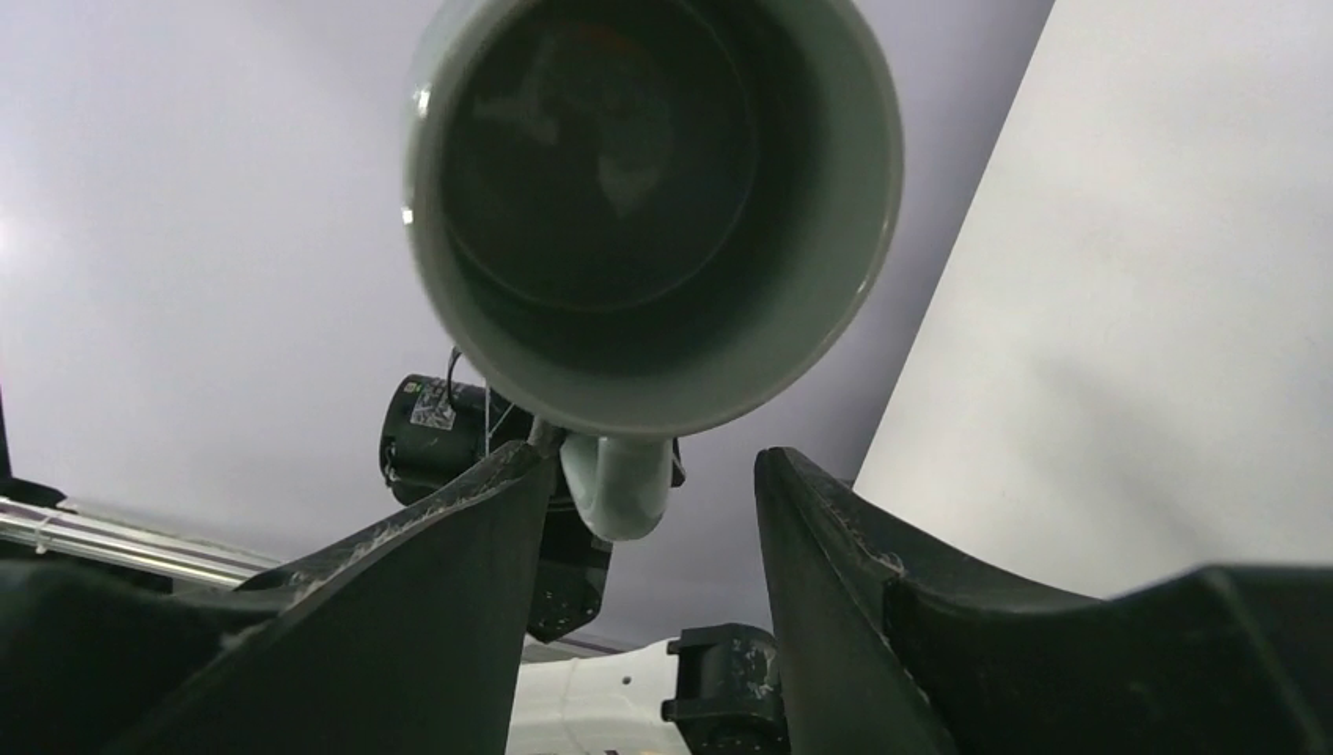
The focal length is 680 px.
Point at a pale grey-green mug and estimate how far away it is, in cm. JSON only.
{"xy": [654, 165], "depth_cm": 14.5}
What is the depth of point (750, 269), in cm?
15.0
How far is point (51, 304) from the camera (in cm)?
70.0
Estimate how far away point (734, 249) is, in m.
0.15
